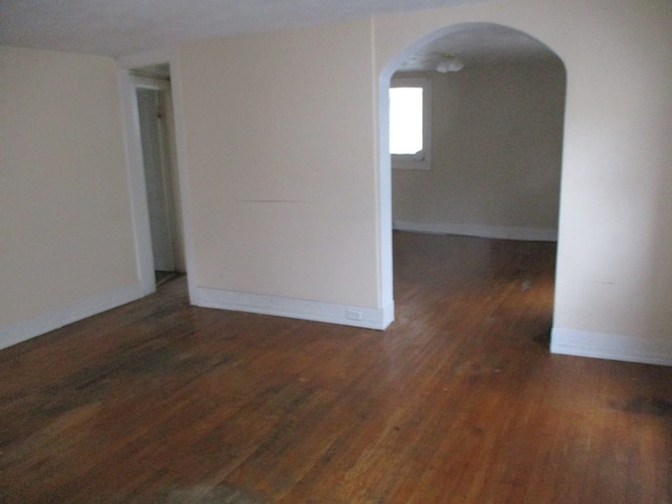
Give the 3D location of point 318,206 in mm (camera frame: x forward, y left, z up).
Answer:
(4215, 136, 358)

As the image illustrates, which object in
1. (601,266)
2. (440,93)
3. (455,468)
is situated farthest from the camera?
(440,93)

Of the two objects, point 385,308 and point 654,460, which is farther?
point 385,308

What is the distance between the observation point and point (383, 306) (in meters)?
4.15

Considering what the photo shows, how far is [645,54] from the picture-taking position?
10.1 feet

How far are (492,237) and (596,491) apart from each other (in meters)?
5.52

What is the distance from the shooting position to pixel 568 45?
322 centimetres

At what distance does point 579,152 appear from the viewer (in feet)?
10.9

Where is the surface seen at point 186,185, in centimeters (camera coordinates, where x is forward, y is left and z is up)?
(479, 133, 59)

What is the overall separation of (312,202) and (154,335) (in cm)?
163

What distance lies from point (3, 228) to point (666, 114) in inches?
180

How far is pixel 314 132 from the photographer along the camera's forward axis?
411 cm

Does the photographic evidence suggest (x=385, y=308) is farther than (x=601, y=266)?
Yes

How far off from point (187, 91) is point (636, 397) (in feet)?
13.1

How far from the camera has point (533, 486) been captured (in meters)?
2.29

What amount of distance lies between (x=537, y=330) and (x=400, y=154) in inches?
180

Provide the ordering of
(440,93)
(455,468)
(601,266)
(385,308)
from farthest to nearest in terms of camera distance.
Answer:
(440,93) → (385,308) → (601,266) → (455,468)

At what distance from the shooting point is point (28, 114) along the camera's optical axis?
4195mm

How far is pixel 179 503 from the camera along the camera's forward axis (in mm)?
2268

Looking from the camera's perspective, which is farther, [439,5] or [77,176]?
[77,176]

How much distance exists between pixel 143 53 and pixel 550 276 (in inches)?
174

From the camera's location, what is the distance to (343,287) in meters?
4.24

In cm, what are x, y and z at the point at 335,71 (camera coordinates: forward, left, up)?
(395, 0, 132)
